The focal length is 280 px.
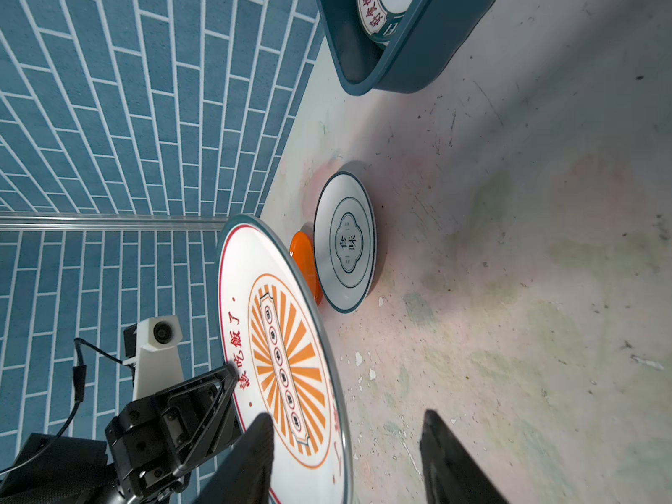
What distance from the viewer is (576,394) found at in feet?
0.55

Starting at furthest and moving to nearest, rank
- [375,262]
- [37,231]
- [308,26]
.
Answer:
[37,231]
[308,26]
[375,262]

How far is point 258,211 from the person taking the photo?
94.6cm

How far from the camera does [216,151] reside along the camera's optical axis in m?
0.67

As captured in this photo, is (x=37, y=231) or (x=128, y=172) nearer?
(x=128, y=172)

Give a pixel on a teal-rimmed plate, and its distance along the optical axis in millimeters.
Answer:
(347, 242), 403 millimeters

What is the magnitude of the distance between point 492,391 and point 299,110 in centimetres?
53.7

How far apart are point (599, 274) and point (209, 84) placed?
0.60 metres

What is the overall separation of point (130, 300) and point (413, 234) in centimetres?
80.2

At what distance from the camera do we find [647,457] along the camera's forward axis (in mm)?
138

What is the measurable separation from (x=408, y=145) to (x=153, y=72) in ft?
1.50

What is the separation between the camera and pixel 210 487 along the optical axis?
2.51 inches

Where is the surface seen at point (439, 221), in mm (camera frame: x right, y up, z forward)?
(96, 25, 259)

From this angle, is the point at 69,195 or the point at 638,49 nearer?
the point at 638,49

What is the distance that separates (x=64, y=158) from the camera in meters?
0.60

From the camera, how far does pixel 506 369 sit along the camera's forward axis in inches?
8.05

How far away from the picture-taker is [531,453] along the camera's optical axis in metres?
0.19

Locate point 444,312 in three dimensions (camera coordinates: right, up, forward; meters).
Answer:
(0.100, -0.052, 0.255)
